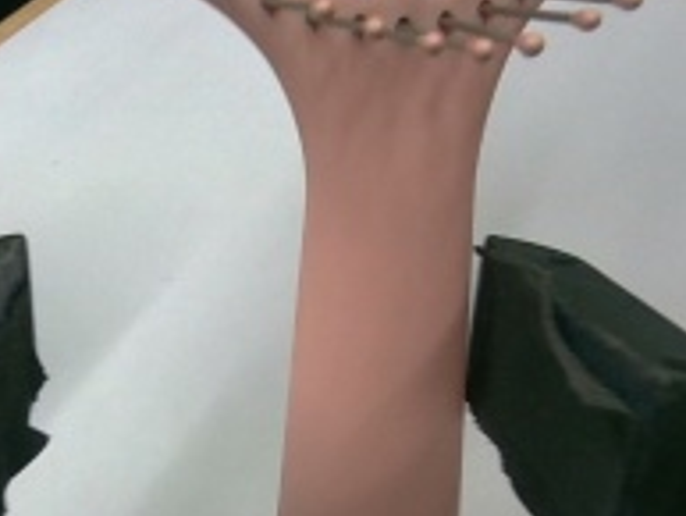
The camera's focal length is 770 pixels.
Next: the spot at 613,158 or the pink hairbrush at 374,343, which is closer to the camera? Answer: pink hairbrush at 374,343
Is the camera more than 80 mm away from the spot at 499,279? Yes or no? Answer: yes
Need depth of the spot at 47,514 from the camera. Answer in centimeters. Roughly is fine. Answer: 18
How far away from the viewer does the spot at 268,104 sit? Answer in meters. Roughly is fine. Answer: 0.32
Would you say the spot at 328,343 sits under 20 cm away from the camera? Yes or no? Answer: yes
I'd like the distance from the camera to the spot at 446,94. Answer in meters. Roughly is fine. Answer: 0.09
